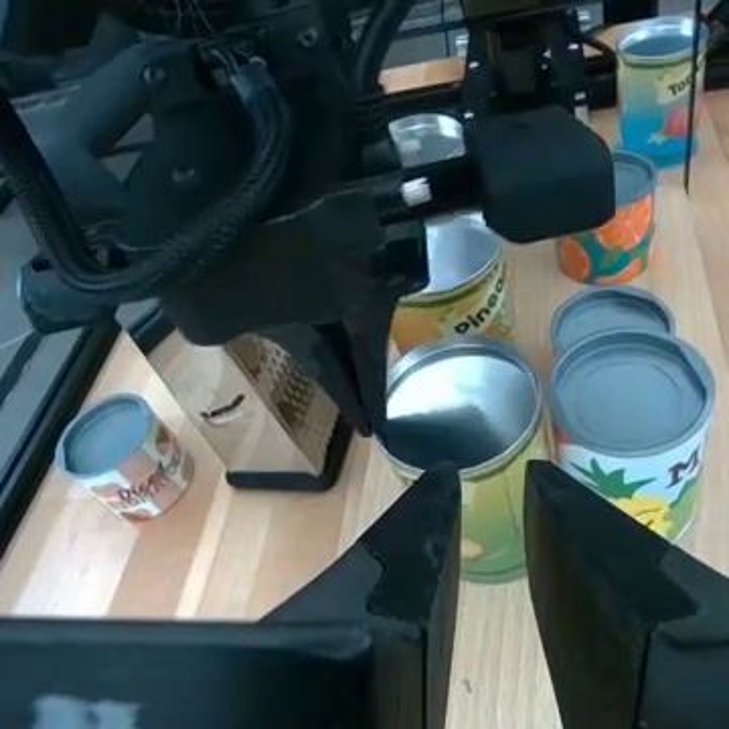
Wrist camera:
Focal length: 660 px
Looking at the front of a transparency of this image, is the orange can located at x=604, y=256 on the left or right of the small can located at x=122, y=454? Right
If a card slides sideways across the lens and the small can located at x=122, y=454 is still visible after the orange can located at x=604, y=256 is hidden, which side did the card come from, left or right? Right
